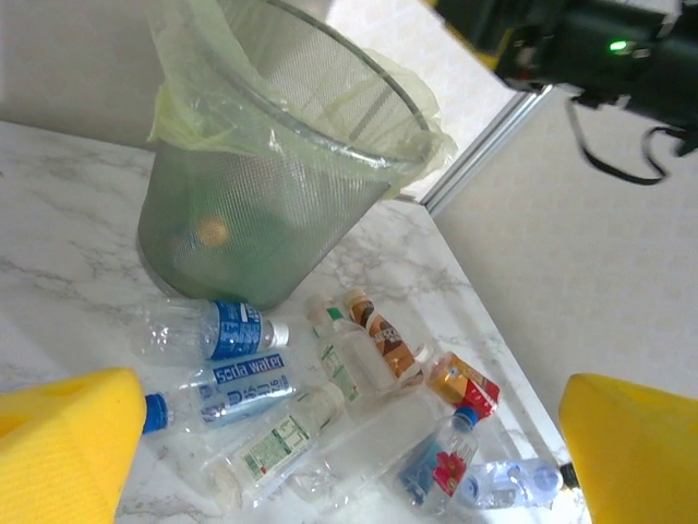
Would you say the gripper sits to the left of the bottles at (236,331)?
Nope

Considering the location of the bin at (273,186), what displacement along the camera's left/right, up/down and forward/back would the bottles at (236,331) need to reach it? Answer in meters. Count right and down and forward as positive.
[+0.052, -0.136, -0.076]

